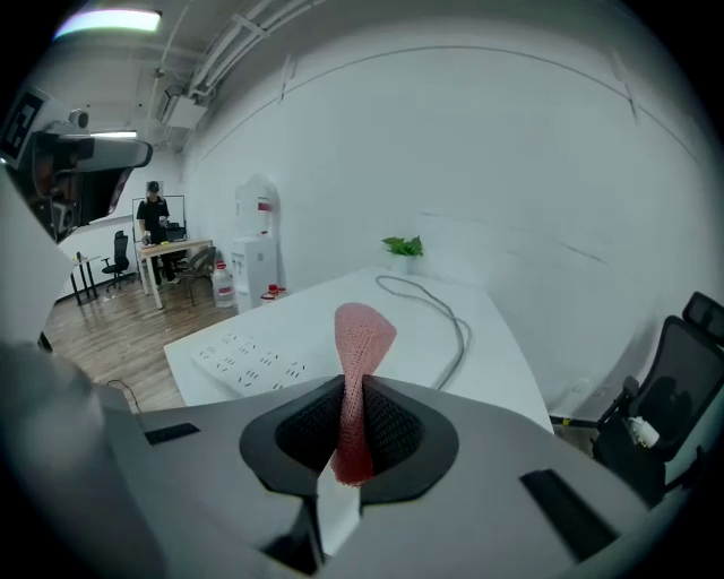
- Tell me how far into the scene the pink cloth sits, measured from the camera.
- 11.8 centimeters.
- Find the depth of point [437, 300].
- 54.5 centimeters.
